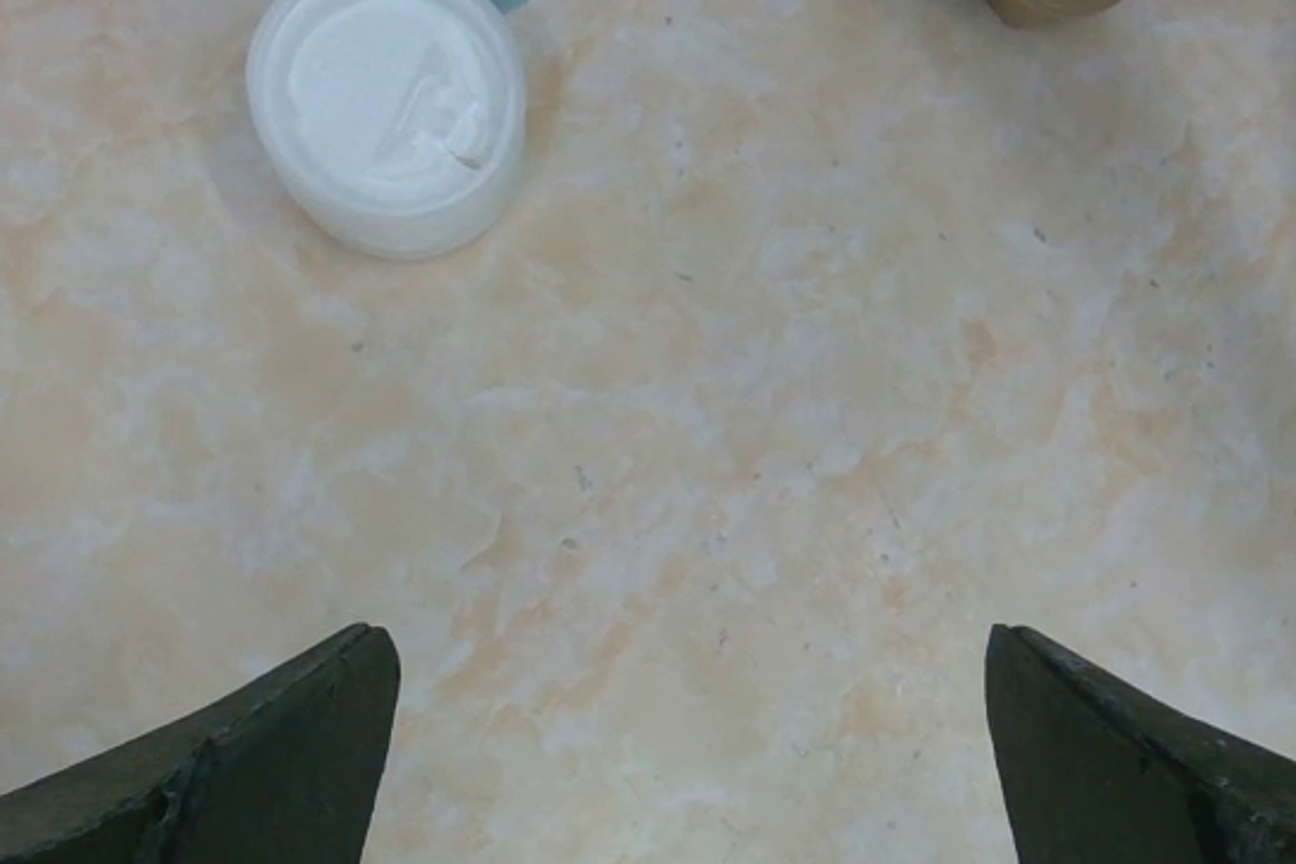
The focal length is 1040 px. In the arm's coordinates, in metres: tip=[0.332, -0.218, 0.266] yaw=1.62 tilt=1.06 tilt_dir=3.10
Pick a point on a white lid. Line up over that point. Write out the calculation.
White lid: at (387, 99)
Where the gripper would land: (590, 692)
Gap right in the image ≈ -0.076 m
Gap up in the image ≈ 0.203 m
Image right, in the arm's axes = (cos(yaw), sin(yaw)) = (cos(1.62), sin(1.62)) = (-0.049, 0.999)
Image up, in the arm's axes = (-sin(yaw), cos(yaw)) = (-0.999, -0.049)
Move = gap right × image right + gap up × image up = -0.076 × (-0.049, 0.999) + 0.203 × (-0.999, -0.049) = (-0.199, -0.086) m
Goal = tip + move = (0.332, -0.218) + (-0.199, -0.086) = (0.133, -0.304) m
Distance to move = √((-0.199)² + (-0.086)²) = 0.217 m
Lined up before moving (within 0.02 m)? 0.217 ≥ 0.02, so no
